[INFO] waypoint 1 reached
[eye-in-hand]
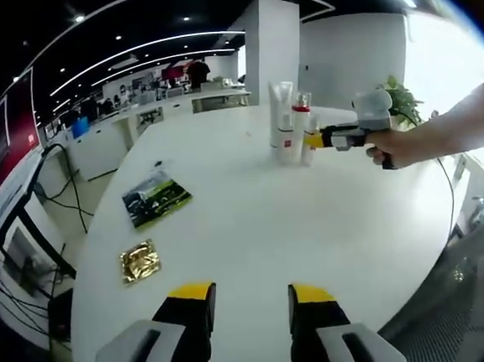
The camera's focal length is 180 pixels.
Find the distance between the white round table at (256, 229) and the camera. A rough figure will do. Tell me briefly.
Depth: 246 mm.
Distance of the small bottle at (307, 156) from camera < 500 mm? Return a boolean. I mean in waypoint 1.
True
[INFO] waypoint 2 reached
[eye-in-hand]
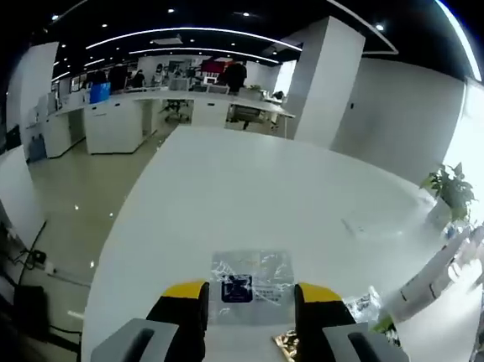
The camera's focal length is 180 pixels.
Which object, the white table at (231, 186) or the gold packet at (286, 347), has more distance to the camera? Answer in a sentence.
That would be the white table.
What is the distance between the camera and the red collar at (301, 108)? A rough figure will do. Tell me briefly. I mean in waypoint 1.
Depth: 369 mm.
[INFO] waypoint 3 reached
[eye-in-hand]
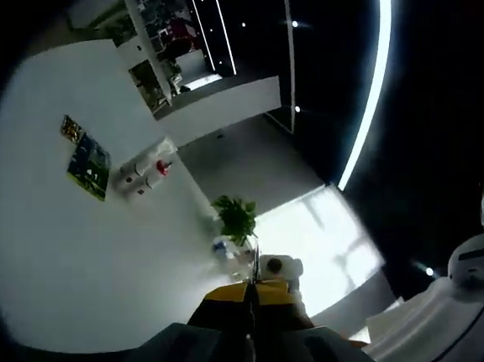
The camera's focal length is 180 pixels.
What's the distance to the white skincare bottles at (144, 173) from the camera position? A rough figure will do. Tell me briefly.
401 mm, roughly.
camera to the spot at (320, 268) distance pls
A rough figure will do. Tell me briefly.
Looks like 2108 mm.
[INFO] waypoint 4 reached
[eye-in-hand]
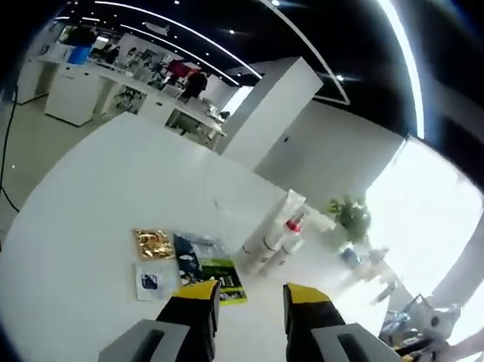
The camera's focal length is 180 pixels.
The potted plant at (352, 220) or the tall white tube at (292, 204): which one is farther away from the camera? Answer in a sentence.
That's the potted plant.
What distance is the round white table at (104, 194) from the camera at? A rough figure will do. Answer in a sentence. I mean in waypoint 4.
The round white table at (104, 194) sits about 269 mm away.
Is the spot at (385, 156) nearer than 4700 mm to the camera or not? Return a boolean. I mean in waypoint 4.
True
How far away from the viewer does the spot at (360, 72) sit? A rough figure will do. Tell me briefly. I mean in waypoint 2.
Close to 2319 mm.
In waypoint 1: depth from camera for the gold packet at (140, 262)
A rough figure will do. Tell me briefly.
Around 200 mm.
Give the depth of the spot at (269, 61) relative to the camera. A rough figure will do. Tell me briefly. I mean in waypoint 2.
4908 mm.
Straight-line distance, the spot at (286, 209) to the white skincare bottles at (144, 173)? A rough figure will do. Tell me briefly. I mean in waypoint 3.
Around 2513 mm.
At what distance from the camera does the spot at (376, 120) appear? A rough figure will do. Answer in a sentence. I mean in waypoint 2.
That's 2125 mm.
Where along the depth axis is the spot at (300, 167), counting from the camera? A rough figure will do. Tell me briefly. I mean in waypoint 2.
Roughly 554 mm.
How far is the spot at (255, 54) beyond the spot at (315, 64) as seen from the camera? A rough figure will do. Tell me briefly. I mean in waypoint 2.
Approximately 2884 mm.
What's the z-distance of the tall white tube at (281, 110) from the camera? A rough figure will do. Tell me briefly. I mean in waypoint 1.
Depth: 358 mm.
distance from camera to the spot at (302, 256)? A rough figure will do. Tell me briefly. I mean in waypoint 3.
Maybe 2260 mm.
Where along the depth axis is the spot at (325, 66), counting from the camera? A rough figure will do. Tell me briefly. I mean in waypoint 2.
About 1854 mm from the camera.
